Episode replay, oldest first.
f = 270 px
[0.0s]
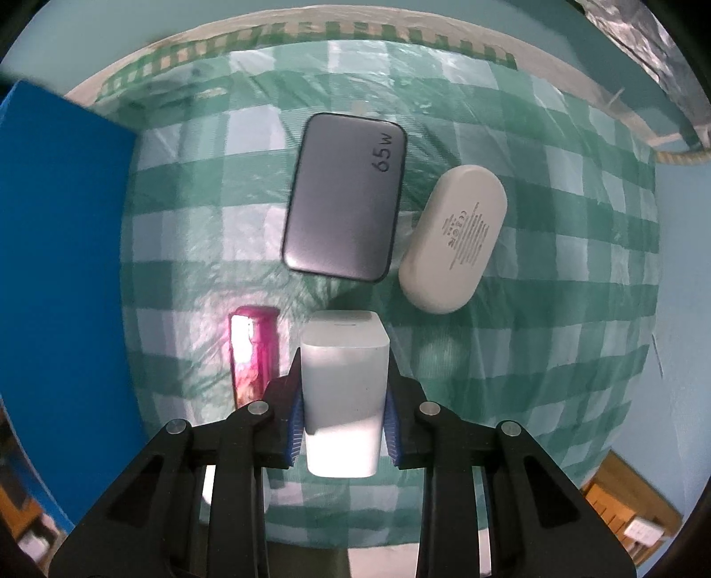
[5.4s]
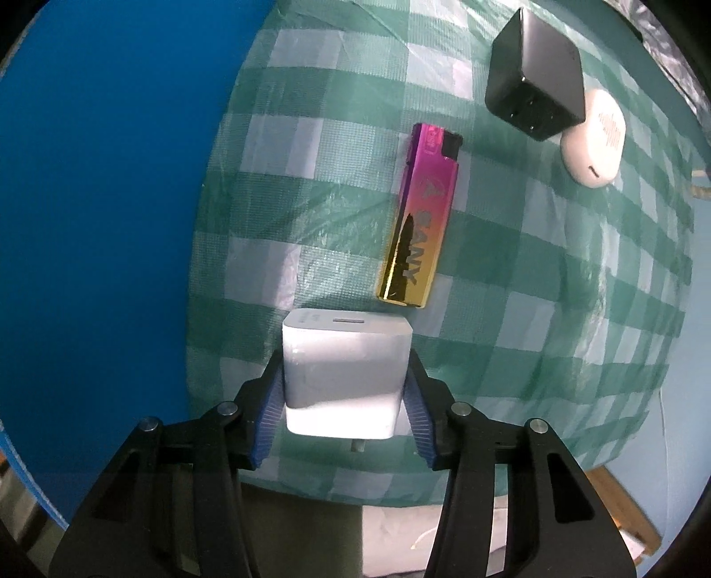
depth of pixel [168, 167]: 81mm.
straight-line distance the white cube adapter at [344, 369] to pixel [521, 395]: 105mm.
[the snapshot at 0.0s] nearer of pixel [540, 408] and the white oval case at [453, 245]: The white oval case at [453, 245].
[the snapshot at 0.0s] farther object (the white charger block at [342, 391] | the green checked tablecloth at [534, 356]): The green checked tablecloth.
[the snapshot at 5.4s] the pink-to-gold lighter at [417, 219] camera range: 101mm.
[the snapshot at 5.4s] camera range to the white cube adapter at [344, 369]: 100mm.
